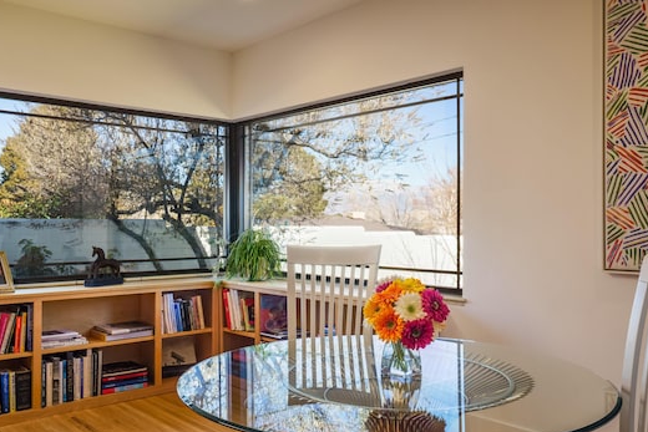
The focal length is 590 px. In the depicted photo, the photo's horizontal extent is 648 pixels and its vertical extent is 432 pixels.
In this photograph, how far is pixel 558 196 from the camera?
277 cm

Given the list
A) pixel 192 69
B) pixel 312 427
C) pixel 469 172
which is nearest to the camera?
pixel 312 427

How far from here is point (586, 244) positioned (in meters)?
2.67

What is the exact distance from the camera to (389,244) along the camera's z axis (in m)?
3.72

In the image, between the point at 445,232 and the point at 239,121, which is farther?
the point at 239,121

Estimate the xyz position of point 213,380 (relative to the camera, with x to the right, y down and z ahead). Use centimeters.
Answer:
(-33, 49, 173)

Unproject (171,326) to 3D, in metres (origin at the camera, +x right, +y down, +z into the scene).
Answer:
(-1.08, 0.78, 4.13)

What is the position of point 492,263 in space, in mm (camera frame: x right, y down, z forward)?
(852, 240, 3019)

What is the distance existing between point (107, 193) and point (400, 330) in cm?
310

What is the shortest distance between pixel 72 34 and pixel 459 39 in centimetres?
251

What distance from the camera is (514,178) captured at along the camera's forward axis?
2.94m

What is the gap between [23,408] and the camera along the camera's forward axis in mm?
3417

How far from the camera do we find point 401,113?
11.9 ft

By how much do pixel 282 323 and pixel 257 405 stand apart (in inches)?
98.8

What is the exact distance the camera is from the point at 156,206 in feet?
14.6

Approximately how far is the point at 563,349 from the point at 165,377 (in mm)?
2724

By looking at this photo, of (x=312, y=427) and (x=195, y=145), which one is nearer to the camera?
(x=312, y=427)

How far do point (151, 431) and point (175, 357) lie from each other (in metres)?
1.01

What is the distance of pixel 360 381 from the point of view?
67.9 inches

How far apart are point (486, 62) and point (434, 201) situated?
81 centimetres

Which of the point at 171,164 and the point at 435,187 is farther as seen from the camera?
the point at 171,164

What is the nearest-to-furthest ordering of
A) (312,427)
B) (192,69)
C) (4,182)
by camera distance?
(312,427) → (4,182) → (192,69)

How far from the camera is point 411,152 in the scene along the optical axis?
358 cm
